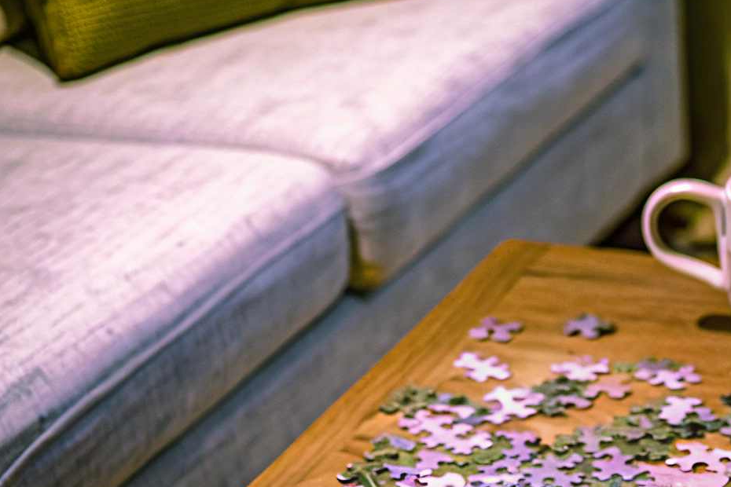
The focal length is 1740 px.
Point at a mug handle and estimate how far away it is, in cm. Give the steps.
Pixel: (663, 249)
Edges: (674, 179), (696, 278)
Apparent size = √((696 − 674)² + (278 − 179)²) = 101 px
Real size ≈ 5.0 cm
Distance = focal length × real size / apparent size = 1740 × 5.0 / 101 = 86.1 cm
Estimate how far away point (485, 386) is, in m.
0.831
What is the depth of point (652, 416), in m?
0.795
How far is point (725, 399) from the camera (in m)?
0.804
